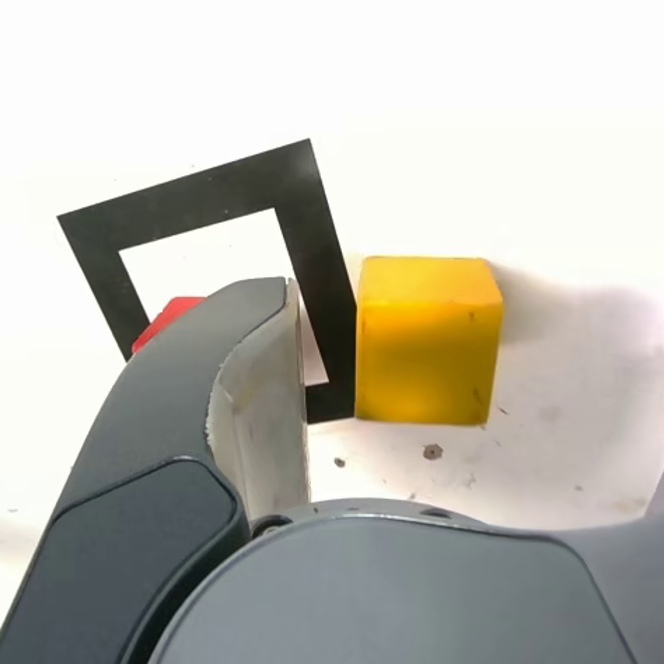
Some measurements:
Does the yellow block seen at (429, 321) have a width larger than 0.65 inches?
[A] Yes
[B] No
[A]
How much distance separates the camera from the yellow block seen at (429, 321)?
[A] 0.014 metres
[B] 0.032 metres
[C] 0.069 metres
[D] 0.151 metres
[D]
